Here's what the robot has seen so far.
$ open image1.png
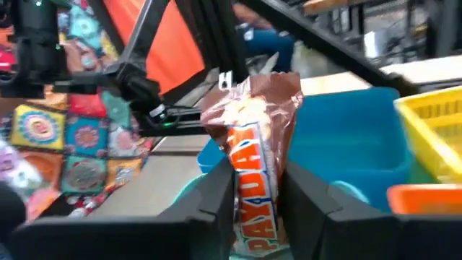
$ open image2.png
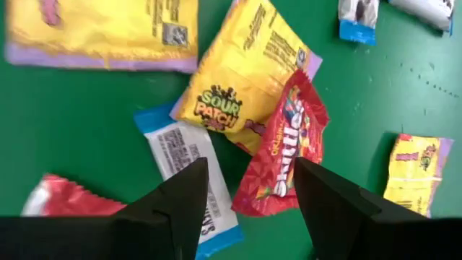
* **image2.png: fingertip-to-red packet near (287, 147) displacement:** Right: 2cm, up: 0cm, forward: 2cm
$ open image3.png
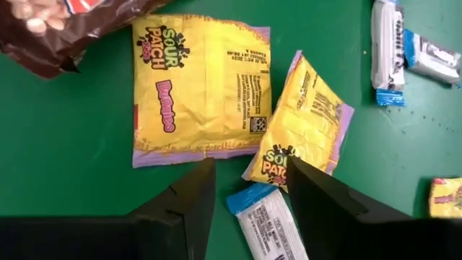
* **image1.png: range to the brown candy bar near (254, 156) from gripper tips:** 3cm
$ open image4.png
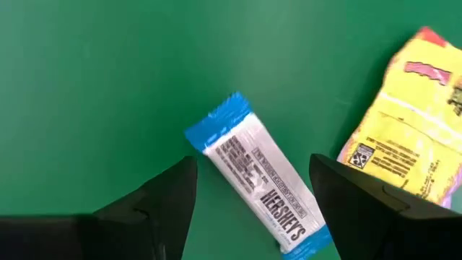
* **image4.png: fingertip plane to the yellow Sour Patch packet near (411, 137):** 2cm
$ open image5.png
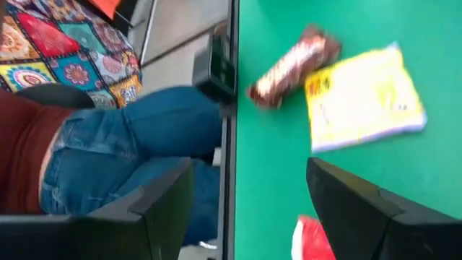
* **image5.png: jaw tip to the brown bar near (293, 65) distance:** 14cm
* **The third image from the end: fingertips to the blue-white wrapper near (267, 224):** Right: 1cm, down: 4cm, forward: 1cm
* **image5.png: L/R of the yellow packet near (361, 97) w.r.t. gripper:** Right
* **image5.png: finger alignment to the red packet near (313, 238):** Right: 5cm, down: 8cm
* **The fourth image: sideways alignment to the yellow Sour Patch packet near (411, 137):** Right: 9cm
